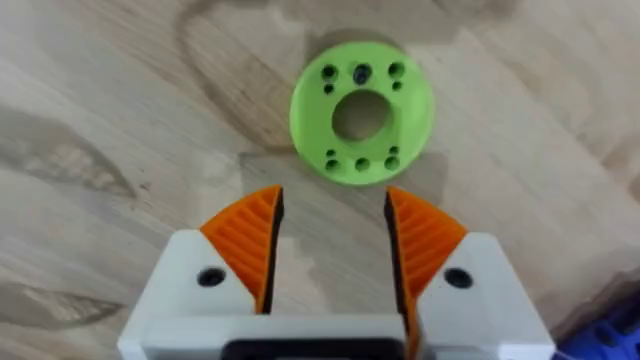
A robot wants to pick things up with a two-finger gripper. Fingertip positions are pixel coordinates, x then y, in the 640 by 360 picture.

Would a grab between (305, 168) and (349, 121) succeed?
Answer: Yes

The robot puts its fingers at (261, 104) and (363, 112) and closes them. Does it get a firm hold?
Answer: Yes

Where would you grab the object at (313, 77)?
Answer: [[267, 129], [360, 110]]

